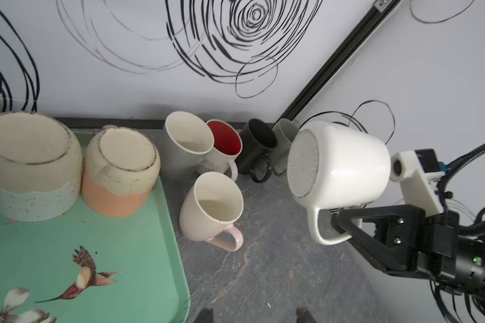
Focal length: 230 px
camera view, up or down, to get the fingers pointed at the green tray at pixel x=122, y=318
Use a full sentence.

Judging by the wrist camera, the tool tip reaches alignment with the green tray by moving down.

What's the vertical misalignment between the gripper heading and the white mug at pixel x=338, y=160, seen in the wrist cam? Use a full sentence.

Measured in the wrist cam image, the white mug at pixel x=338, y=160's vertical distance from the end effector's aim line is 0.9 cm up.

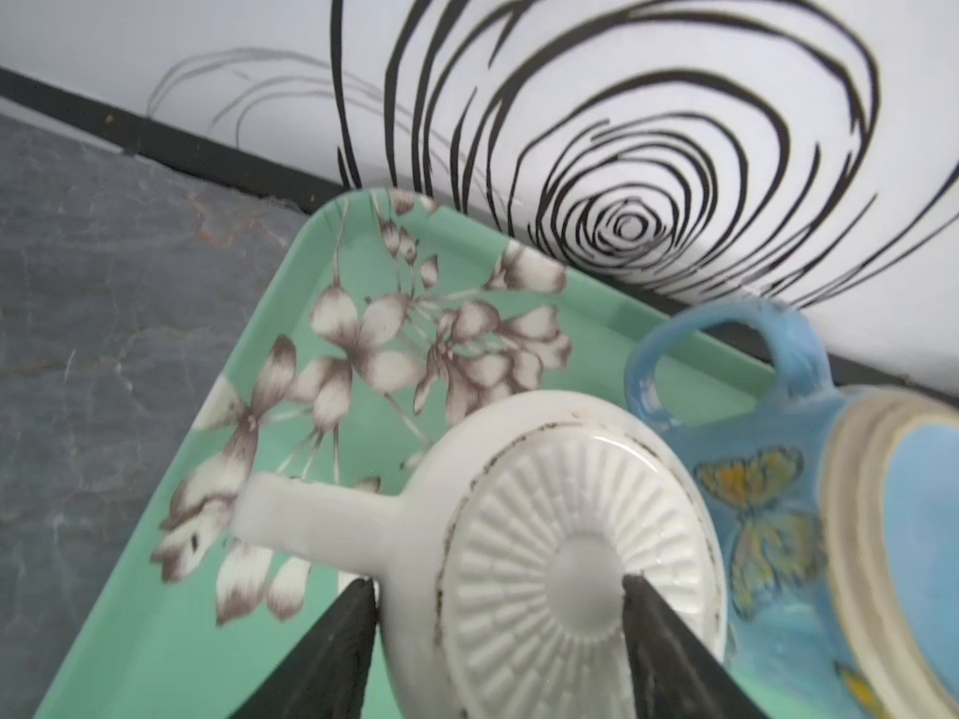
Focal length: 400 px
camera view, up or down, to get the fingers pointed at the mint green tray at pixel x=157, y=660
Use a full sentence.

Judging by the wrist camera, the tool tip reaches alignment with the mint green tray by moving down.

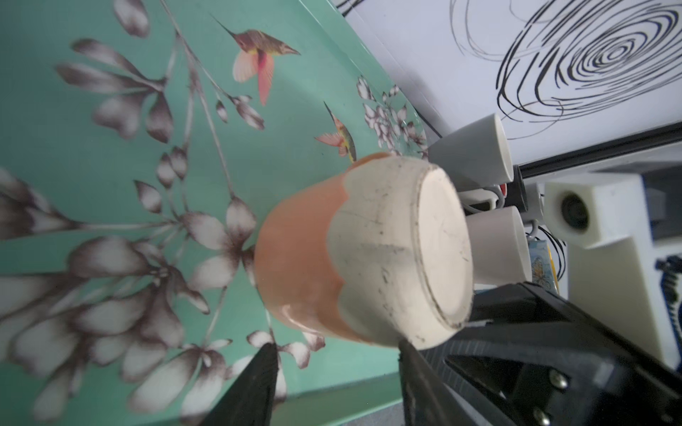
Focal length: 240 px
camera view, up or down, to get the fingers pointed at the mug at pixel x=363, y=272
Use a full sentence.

Judging by the wrist camera, the tool tip reaches alignment with the mug at pixel x=363, y=272 by moving up.

